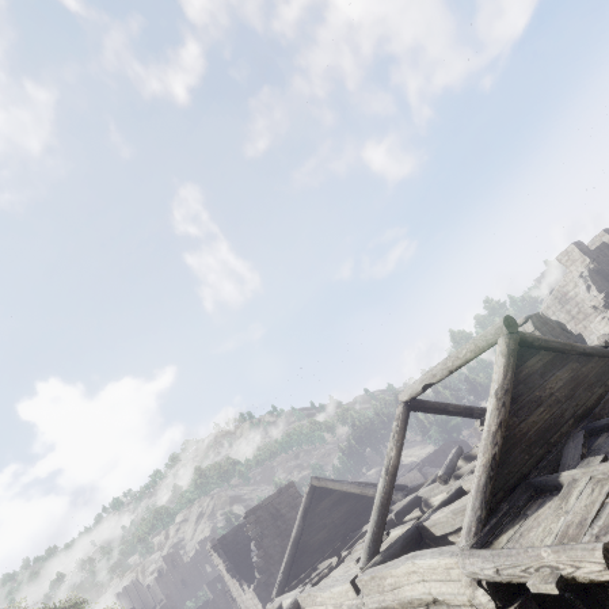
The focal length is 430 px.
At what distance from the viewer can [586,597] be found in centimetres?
660

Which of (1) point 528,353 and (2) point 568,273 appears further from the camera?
(2) point 568,273

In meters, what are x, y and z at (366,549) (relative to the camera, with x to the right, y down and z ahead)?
(1.62, 6.40, 10.53)

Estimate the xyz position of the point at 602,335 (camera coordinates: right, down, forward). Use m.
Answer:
(14.28, 1.64, 20.51)

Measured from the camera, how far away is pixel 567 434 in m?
8.95

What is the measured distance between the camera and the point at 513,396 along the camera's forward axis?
9008 millimetres

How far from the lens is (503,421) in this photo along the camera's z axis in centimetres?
835

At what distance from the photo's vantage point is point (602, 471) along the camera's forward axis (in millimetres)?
6620

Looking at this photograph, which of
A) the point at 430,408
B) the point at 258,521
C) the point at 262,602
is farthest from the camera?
the point at 258,521

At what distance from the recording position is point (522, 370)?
376 inches

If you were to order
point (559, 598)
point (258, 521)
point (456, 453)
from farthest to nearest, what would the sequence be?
1. point (258, 521)
2. point (456, 453)
3. point (559, 598)

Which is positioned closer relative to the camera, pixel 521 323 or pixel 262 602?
pixel 521 323

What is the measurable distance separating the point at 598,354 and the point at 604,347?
1.53ft

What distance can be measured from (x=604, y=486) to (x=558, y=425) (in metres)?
2.82

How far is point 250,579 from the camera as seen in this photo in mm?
29349

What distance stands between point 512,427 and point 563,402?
1896 mm

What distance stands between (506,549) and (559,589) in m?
1.00

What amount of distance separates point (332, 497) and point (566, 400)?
13987 mm

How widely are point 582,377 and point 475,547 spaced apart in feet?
18.7

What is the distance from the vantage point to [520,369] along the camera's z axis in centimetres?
955

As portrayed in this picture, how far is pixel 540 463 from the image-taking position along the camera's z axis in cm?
825

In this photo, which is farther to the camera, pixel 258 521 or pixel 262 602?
pixel 258 521

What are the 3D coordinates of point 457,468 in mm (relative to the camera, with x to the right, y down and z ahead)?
(6769, 7339, 18320)
